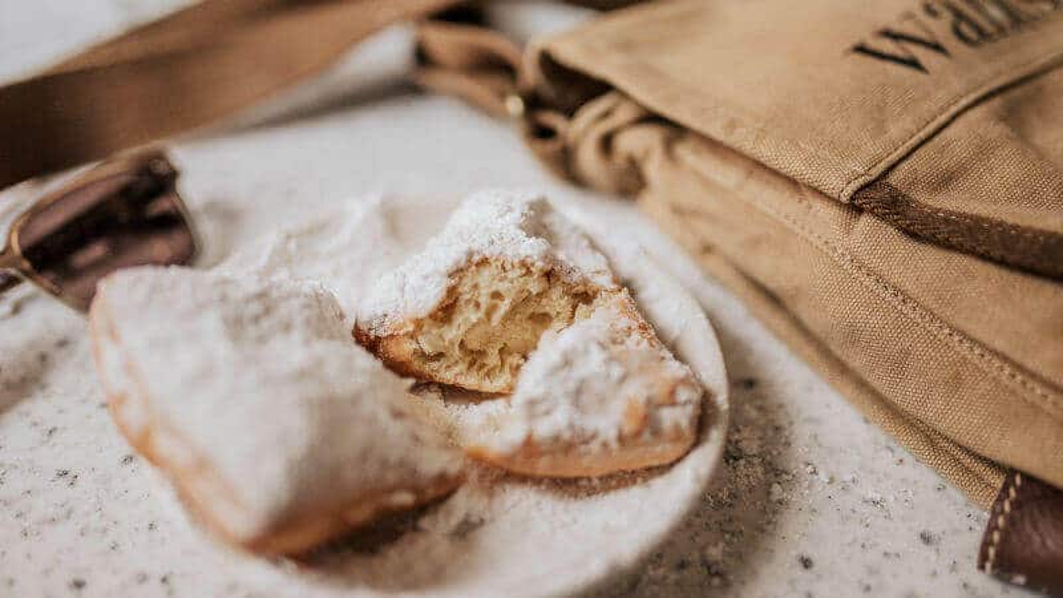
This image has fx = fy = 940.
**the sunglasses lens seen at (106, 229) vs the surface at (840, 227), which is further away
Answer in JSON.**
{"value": "sunglasses lens seen at (106, 229)"}

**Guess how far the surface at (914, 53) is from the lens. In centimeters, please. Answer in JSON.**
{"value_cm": 25.3}

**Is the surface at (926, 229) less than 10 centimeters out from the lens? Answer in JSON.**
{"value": false}

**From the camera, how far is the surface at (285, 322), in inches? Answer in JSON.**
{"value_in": 7.8}

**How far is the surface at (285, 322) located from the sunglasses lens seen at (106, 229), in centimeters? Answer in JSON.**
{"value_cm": 12.3}

